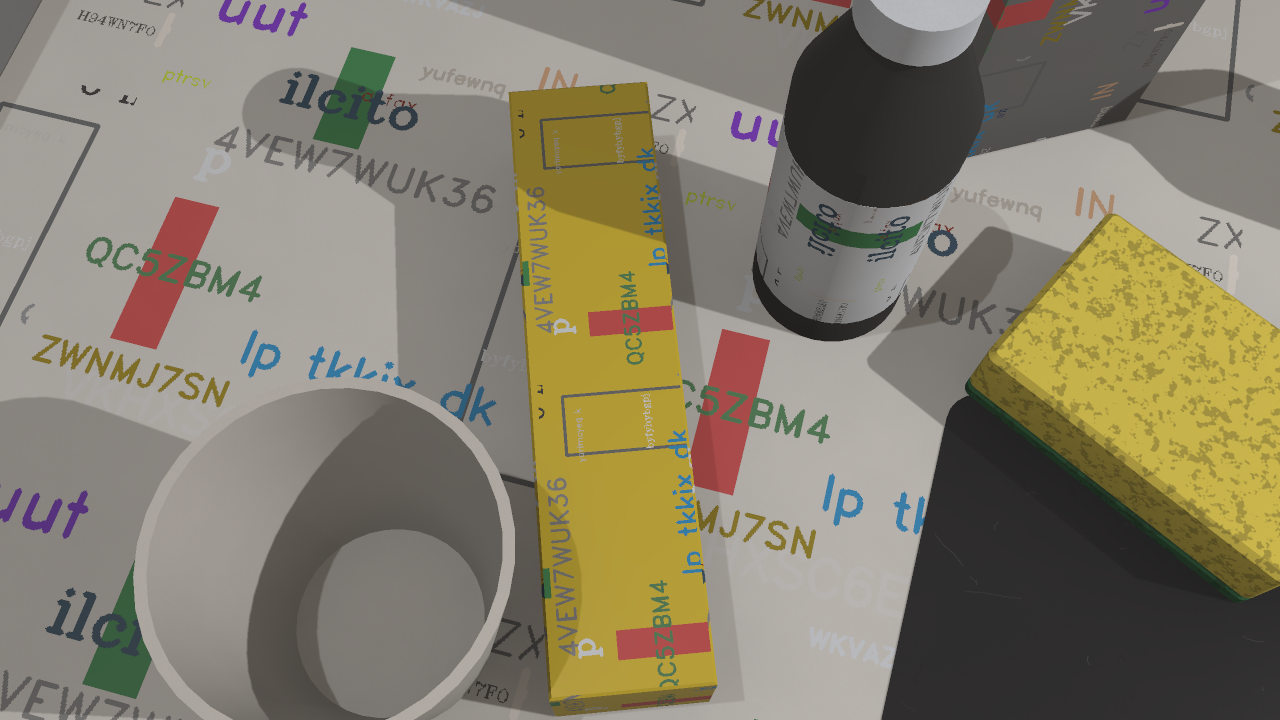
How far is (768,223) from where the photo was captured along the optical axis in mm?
377

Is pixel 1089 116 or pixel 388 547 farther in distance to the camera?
pixel 1089 116

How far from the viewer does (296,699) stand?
0.335 metres

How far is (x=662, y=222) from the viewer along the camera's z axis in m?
0.384

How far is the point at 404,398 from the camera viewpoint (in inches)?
12.00

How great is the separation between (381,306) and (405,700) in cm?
13.0

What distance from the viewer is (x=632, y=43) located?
45.6 cm

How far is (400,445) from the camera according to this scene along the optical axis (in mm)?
329

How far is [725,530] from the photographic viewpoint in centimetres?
38.6

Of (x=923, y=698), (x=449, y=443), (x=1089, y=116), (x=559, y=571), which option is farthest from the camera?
(x=1089, y=116)

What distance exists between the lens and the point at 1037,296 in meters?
0.384

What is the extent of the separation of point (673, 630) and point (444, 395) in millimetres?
116

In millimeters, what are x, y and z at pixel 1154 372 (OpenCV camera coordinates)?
(156, 4, 373)

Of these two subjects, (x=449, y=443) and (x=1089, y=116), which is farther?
(x=1089, y=116)

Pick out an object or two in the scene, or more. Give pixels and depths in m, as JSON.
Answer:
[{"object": "cup", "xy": [326, 558], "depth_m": 0.377}, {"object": "box", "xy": [607, 408], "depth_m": 0.360}]

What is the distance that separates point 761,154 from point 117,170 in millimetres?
227

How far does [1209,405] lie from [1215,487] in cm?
2.6

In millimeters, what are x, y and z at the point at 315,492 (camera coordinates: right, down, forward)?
(-91, 37, 347)
